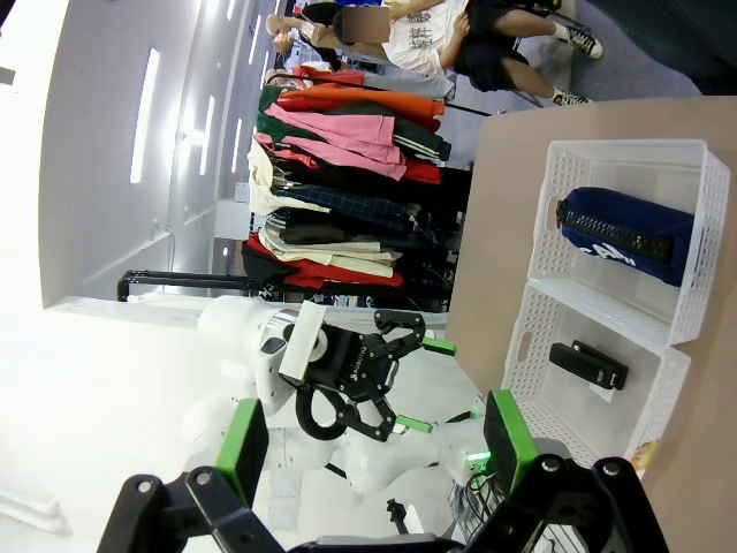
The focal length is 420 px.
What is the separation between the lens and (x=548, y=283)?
56.9 centimetres

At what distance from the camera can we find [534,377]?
0.644 metres

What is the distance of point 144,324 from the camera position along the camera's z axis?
1.802 meters

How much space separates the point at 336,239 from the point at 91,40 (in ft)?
6.649

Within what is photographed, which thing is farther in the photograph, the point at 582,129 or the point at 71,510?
the point at 71,510

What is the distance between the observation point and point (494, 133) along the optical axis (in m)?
0.886

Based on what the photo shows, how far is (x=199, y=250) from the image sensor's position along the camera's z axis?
507.4cm

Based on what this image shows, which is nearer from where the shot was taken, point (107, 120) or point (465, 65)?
point (465, 65)

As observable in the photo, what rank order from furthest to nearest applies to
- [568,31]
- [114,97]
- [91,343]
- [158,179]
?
[158,179] > [114,97] > [91,343] > [568,31]

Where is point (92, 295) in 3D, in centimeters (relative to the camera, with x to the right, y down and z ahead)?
(-189.9, 7.7, 241.9)

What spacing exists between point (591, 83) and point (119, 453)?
3119mm

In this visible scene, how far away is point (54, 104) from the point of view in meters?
1.659

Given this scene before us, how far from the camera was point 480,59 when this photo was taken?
1.681 m

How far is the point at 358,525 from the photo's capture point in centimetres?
238.6

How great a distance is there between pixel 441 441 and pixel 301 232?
128.8 cm

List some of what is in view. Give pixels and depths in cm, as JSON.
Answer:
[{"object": "pouch", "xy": [629, 236], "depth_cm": 37.4}, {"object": "stapler", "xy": [587, 364], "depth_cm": 48.9}]

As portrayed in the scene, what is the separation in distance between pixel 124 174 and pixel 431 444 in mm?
2962

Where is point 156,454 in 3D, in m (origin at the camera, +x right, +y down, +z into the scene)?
(-1.153, 0.917, 1.914)
